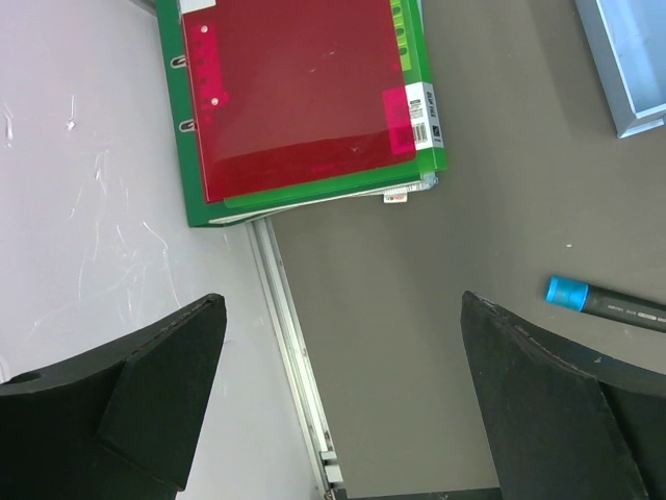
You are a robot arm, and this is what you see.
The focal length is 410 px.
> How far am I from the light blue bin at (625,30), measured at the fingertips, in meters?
0.413 m.
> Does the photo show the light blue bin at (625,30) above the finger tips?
Yes.
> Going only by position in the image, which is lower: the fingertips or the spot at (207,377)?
The spot at (207,377).
